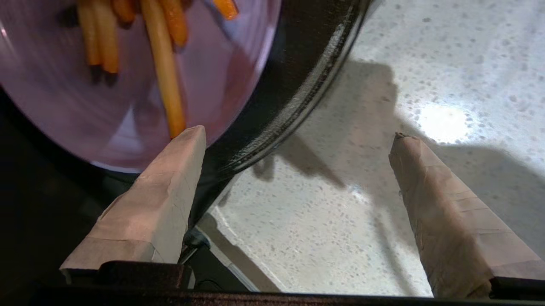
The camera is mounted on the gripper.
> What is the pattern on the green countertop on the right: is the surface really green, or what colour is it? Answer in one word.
White
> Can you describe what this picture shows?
Two tape-wrapped gripper fingers reach over a speckled pale surface, beside a pinkish plate holding orange and yellow strips that sits in a dark round rim.
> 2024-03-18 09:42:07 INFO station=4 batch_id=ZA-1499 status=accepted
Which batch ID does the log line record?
The log line records batch ID ZA-1499.
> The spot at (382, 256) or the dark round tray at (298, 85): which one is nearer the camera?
the dark round tray at (298, 85)
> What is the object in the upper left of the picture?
It is a round pinkish-purple plate with orange and yellow strips of food on it.
